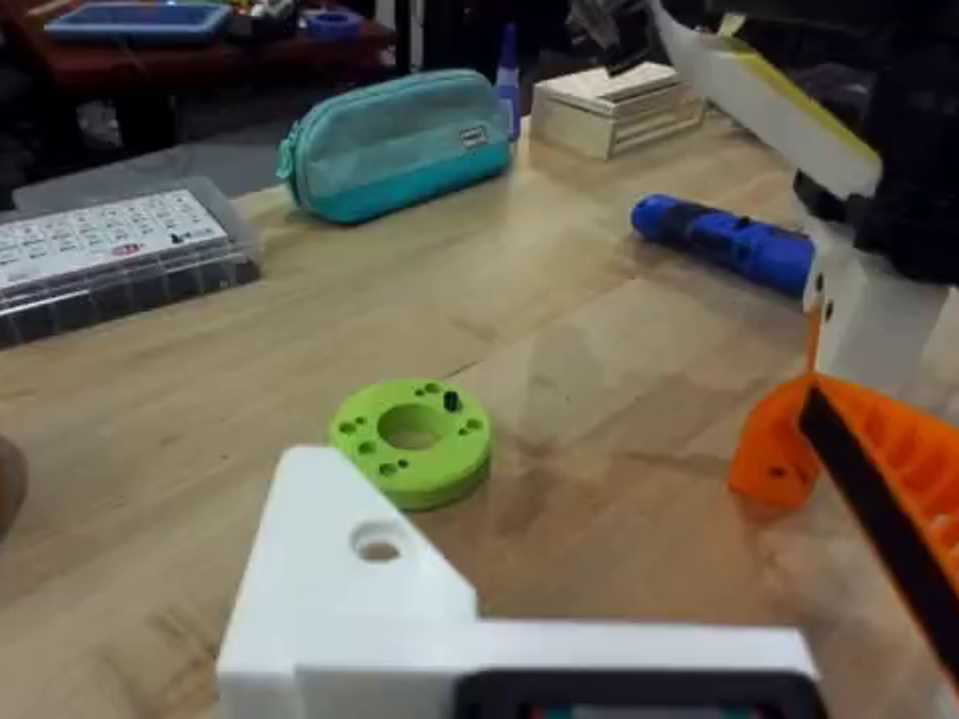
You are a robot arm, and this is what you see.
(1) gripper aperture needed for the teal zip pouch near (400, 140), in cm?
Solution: Around 10.3 cm across.
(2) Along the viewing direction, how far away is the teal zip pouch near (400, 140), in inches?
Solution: Estimated at 25.3 in.
